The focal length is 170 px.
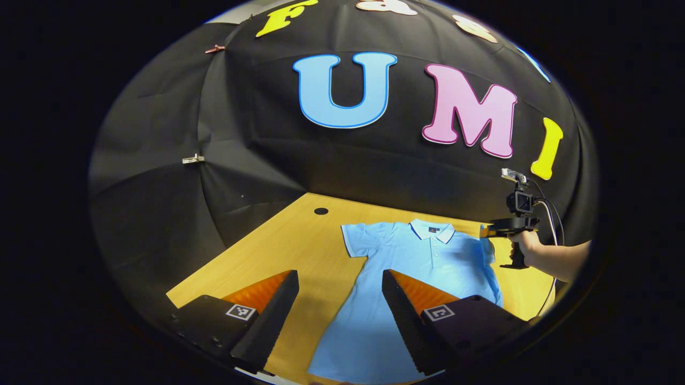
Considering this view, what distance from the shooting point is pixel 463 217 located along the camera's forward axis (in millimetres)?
563

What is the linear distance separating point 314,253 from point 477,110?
66.5 cm

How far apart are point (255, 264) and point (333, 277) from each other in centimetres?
18.8

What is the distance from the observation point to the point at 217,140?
1.723 ft

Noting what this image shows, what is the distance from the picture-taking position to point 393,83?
386 mm

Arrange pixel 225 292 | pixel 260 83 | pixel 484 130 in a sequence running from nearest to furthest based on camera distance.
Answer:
pixel 225 292, pixel 484 130, pixel 260 83

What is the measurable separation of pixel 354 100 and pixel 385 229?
468 millimetres

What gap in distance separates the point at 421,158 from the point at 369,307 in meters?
0.48

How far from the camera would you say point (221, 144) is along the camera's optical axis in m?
0.54

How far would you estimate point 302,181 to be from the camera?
2.295 ft

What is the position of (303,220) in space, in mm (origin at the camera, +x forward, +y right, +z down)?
(559, -141, 89)

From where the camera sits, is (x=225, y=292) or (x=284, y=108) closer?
(x=225, y=292)

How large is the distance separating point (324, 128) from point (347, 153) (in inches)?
4.85

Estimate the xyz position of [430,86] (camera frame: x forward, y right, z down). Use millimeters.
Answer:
(356, 245, -363)

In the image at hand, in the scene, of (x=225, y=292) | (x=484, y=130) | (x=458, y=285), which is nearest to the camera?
(x=225, y=292)

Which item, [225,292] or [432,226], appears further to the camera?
[432,226]

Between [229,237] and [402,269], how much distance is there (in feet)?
2.36

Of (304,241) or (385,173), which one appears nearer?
(304,241)

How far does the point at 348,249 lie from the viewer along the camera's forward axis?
1.443ft

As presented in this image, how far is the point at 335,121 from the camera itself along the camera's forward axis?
1.606ft

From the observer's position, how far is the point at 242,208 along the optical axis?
0.67m

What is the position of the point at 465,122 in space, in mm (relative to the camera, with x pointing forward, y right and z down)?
(376, 354, -250)

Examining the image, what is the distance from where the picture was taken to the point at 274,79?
45.0 cm
